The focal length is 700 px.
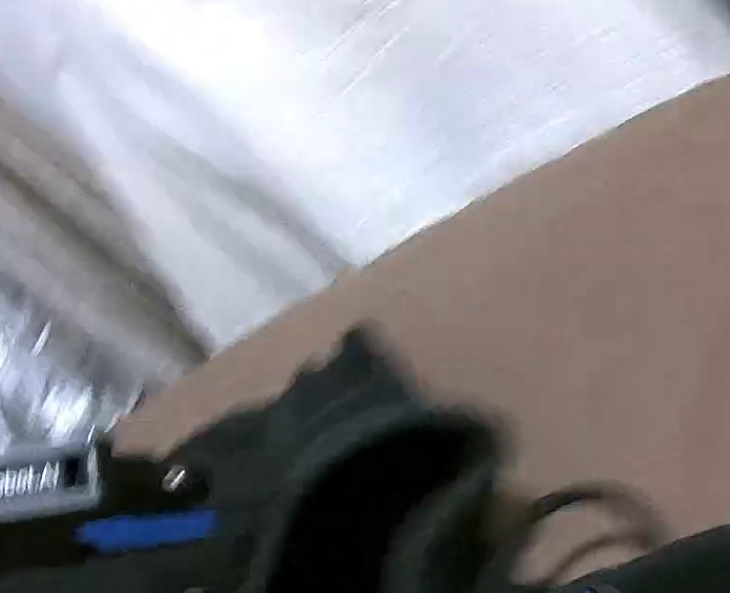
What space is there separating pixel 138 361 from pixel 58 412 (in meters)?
0.200

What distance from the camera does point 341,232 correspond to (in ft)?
2.609

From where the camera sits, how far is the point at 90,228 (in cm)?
141.7

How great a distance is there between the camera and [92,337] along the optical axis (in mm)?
1400

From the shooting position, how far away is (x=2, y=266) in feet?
4.338

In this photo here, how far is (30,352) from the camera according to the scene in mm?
1341

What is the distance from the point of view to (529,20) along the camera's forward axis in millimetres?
645

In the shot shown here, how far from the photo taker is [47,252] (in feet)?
4.423

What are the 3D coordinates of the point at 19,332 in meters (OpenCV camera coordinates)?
(-0.707, 0.048, 1.334)

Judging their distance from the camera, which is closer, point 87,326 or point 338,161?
point 338,161

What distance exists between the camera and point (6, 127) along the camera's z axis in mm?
1311

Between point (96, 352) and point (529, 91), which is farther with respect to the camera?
point (96, 352)

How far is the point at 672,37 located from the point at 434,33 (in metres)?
0.233

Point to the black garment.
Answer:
[403, 520]

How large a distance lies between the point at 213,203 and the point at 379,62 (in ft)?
1.153

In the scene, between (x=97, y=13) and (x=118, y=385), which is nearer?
(x=97, y=13)

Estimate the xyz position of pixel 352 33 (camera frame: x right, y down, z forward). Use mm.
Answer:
(-15, -275, 703)

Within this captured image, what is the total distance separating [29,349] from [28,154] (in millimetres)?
404
